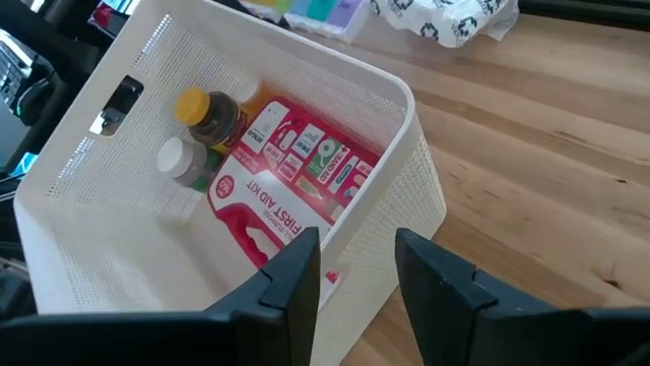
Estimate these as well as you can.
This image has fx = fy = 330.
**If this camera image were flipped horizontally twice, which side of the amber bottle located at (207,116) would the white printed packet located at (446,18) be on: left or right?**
right

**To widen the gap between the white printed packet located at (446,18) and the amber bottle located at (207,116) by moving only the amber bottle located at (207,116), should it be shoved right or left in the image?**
left

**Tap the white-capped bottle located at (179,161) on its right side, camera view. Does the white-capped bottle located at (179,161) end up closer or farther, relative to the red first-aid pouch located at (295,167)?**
farther

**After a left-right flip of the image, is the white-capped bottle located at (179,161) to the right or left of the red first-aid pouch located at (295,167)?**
right

